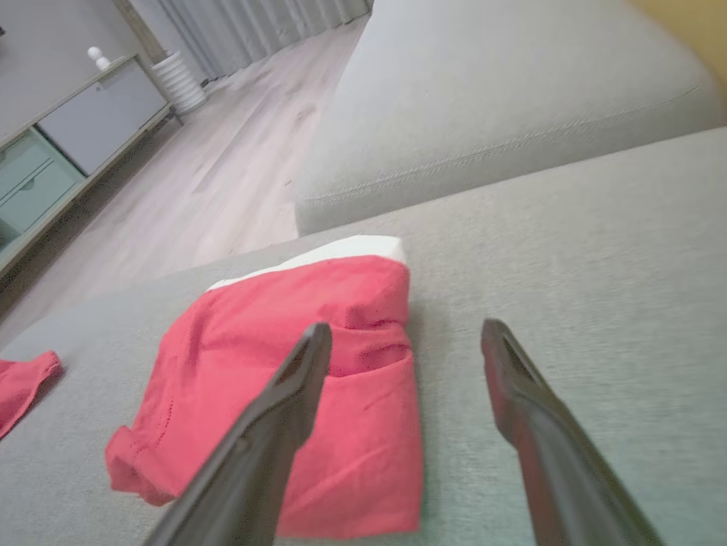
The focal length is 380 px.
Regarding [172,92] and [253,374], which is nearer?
[253,374]

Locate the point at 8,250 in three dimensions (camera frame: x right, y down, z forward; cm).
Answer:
(-159.7, -9.8, 180.4)

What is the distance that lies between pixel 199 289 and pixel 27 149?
2203 millimetres

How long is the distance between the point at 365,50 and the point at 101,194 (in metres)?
2.321

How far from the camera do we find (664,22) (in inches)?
19.90

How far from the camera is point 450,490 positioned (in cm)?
16.1

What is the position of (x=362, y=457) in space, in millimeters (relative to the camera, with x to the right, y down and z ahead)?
(0, 78, 154)

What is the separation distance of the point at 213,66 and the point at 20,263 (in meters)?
2.369

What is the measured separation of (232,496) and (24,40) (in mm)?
3290

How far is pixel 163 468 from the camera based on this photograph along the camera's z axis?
166 mm

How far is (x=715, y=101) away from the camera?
37.8cm

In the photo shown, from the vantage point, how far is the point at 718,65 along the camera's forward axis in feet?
1.327

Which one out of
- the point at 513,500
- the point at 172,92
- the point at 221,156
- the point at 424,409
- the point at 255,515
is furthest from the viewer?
the point at 172,92

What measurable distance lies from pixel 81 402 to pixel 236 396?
0.795 ft

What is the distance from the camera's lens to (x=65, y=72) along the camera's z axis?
2535 millimetres

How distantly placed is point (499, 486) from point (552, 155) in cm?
38.9

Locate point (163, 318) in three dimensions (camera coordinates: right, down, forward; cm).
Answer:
(-19.3, 4.5, 38.1)

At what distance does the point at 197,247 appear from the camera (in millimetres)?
1407

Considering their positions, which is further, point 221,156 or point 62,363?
point 221,156

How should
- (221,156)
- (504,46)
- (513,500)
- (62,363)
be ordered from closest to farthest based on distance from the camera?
(513,500) < (62,363) < (504,46) < (221,156)

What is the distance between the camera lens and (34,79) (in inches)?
92.75

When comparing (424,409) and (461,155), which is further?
(461,155)

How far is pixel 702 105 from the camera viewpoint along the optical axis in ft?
1.241
